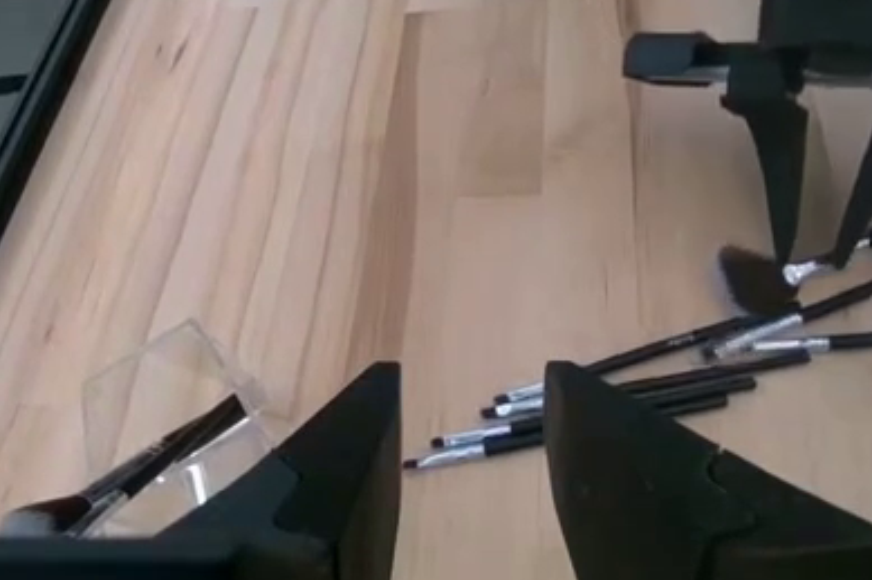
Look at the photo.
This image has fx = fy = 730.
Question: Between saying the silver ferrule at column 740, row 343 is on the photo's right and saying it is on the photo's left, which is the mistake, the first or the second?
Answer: the second

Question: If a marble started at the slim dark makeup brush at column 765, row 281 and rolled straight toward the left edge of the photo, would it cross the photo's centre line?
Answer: yes

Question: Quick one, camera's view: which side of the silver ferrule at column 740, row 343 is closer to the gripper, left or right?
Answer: left

